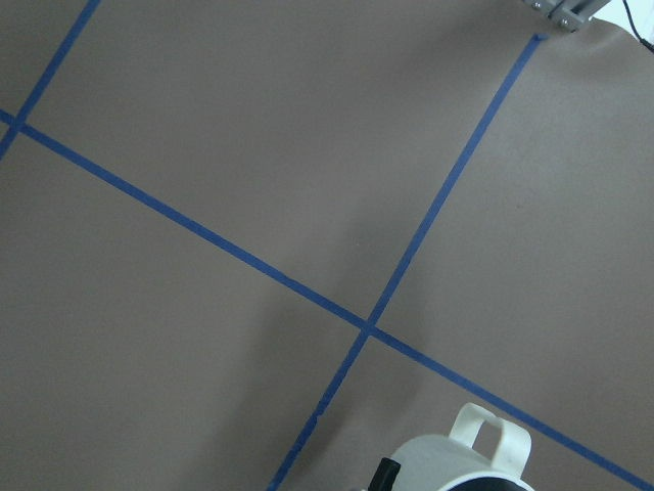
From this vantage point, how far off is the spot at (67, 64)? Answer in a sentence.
The distance between the lens and the spot at (67, 64) is 435 millimetres.

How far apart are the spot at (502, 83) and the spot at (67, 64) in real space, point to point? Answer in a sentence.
Measured point to point, the spot at (502, 83) and the spot at (67, 64) are 405 millimetres apart.

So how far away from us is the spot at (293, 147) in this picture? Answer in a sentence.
In this image, the depth of the spot at (293, 147) is roughly 446 millimetres.

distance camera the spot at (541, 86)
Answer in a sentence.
From where the picture was taken, the spot at (541, 86) is about 454 millimetres away.

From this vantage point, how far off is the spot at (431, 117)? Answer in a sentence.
The spot at (431, 117) sits 451 millimetres from the camera.

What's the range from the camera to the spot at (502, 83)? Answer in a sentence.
The z-distance from the camera to the spot at (502, 83) is 452 millimetres.

